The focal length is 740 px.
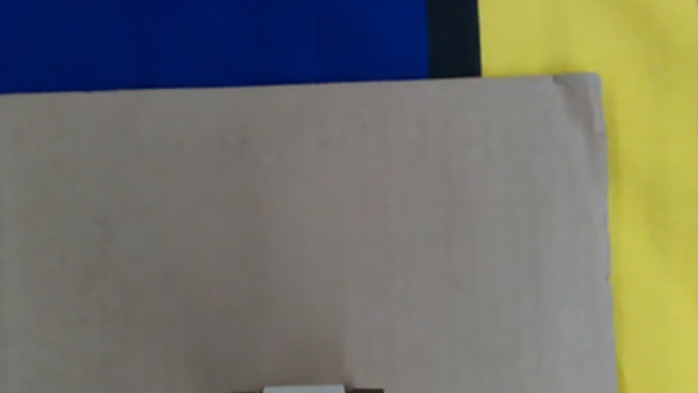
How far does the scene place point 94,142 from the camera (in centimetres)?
28.4

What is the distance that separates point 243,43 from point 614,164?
0.152m

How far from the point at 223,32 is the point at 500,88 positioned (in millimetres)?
110

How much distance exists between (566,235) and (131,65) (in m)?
0.182

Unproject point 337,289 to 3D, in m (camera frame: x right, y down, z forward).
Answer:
(-0.004, 0.036, 0.288)

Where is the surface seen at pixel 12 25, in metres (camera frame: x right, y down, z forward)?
(-0.131, -0.067, 0.287)

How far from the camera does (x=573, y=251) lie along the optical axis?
0.964 ft

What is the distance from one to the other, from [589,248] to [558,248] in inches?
0.48

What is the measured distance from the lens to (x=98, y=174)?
284 millimetres

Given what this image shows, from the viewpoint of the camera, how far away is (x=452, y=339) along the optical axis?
0.950 ft

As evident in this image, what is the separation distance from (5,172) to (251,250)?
9.9 centimetres

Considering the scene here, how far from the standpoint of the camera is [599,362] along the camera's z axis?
0.293m

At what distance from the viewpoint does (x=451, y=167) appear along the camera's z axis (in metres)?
0.292

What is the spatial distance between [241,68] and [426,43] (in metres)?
0.073

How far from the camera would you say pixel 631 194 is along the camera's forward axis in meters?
0.298

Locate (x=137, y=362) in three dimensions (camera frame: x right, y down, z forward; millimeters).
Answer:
(-81, 64, 282)

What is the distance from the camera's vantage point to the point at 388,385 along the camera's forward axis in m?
0.287

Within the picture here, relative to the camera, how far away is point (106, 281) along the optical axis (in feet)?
0.926
